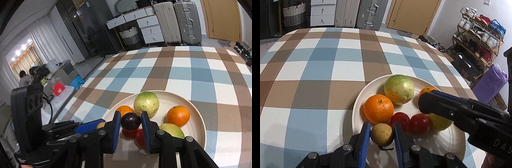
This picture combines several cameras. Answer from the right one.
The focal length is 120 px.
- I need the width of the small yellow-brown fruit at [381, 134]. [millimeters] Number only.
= 25
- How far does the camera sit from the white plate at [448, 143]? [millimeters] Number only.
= 172
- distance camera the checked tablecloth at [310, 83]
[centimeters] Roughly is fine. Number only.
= 18
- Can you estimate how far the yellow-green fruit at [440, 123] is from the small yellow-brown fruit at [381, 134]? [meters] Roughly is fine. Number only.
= 0.10
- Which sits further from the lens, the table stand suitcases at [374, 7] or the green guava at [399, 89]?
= table stand suitcases
